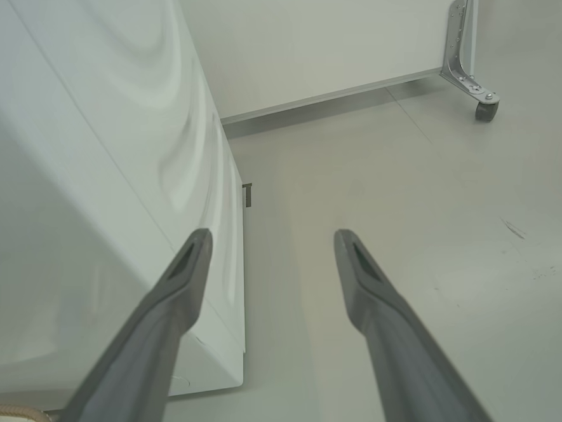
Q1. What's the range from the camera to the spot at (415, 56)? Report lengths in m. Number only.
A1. 0.892

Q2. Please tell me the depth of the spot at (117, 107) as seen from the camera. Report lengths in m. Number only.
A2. 0.236

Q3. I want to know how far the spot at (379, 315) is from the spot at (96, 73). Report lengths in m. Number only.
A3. 0.241

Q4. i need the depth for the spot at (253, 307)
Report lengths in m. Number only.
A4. 0.528

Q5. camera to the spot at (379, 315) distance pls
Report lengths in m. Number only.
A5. 0.076

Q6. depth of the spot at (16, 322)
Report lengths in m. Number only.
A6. 0.234

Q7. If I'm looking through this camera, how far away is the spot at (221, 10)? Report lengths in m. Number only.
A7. 0.762

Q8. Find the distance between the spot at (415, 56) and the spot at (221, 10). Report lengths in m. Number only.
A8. 0.523

